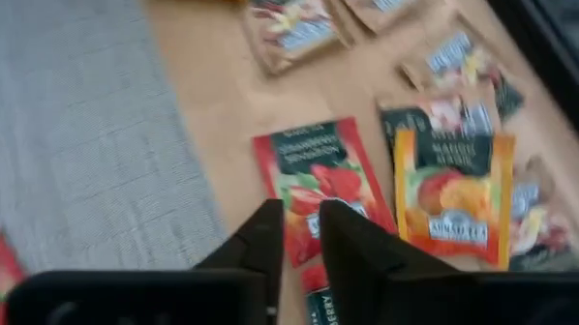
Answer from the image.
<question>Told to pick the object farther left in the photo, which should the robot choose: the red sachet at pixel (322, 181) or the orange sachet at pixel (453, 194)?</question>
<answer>The red sachet.</answer>
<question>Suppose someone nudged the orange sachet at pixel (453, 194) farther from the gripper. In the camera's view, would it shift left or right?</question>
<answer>Right.</answer>
